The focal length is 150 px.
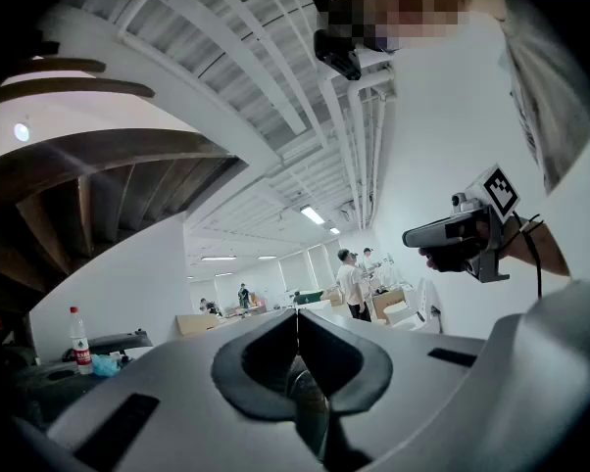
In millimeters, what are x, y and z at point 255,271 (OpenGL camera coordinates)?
(-1488, -1338, -5370)

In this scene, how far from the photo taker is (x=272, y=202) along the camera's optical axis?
2224mm

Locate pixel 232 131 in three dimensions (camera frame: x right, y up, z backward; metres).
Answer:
(-0.461, 0.775, -0.929)

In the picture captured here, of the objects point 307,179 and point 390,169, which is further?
point 307,179

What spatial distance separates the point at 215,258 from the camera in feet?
12.57

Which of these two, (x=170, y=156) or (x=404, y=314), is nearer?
(x=170, y=156)

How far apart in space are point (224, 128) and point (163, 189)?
0.76 metres

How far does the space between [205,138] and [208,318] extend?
195.4 centimetres

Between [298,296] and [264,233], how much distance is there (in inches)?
101.89

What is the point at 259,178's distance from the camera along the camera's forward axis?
1.55 metres

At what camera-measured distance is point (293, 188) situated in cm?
240.6

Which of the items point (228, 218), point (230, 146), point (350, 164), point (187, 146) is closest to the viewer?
point (187, 146)

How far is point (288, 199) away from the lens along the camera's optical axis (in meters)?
2.62

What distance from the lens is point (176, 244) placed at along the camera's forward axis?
163.4cm

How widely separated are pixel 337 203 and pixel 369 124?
2316mm

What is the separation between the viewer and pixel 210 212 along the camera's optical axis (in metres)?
1.88

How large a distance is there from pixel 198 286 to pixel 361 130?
6091 mm

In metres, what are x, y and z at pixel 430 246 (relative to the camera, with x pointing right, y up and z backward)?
(0.163, -0.012, -0.140)

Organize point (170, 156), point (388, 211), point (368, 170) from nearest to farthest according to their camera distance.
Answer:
point (170, 156) < point (368, 170) < point (388, 211)

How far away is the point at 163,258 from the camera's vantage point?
1.41 metres

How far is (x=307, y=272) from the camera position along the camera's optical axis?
16.672ft

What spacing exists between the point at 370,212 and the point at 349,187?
1220mm

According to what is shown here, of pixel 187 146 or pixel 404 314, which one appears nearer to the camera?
pixel 187 146
